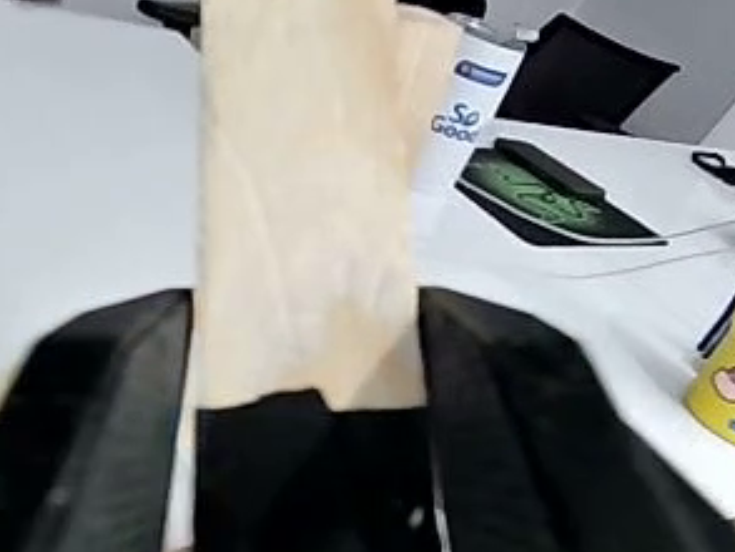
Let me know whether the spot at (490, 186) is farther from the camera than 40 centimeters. yes
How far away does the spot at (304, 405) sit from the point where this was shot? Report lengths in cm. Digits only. 9.6
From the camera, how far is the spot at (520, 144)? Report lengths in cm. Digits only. 108.6
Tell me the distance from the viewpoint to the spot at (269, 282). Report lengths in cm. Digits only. 10.0
